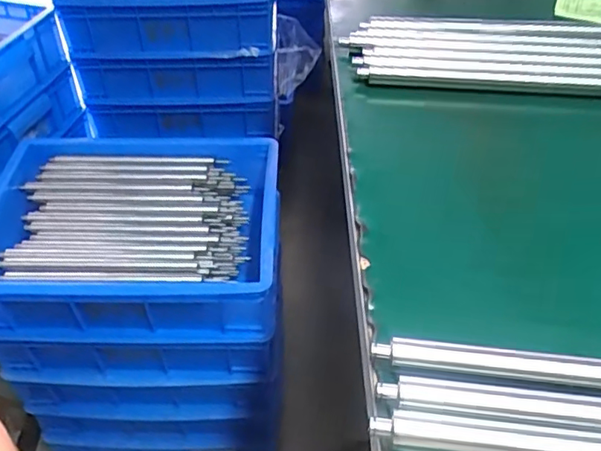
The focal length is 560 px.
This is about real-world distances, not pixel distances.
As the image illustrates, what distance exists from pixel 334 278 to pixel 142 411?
69.6 cm

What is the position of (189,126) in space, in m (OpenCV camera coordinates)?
(-0.232, -0.206, 1.154)

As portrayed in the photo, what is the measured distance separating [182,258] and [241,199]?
0.189 m

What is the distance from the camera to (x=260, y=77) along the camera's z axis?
3.499 feet

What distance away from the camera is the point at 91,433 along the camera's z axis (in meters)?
0.901

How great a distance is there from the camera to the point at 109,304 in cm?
68.7

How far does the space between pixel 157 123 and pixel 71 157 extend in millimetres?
315

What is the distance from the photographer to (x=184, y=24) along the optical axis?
0.976 meters

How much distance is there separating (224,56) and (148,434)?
676 mm

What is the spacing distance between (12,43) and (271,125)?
20.91 inches

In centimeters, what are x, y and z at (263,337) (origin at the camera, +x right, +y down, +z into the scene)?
(-4.8, 14.5, 71.9)

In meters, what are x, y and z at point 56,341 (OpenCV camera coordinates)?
(-0.322, 0.154, 0.723)

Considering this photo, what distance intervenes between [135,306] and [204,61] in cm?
52.9

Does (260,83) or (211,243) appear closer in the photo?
(211,243)

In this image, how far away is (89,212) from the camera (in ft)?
2.526

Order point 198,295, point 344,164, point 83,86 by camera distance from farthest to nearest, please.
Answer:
1. point 83,86
2. point 198,295
3. point 344,164

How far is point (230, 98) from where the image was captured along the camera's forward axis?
108.9 centimetres

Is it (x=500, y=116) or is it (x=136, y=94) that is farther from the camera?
(x=136, y=94)

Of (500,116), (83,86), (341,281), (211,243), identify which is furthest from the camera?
(341,281)

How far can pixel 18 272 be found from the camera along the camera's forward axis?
0.669 m

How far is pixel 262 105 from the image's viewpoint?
112.1cm

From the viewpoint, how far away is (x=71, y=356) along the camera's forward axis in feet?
2.474

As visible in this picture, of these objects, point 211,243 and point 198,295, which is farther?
point 211,243
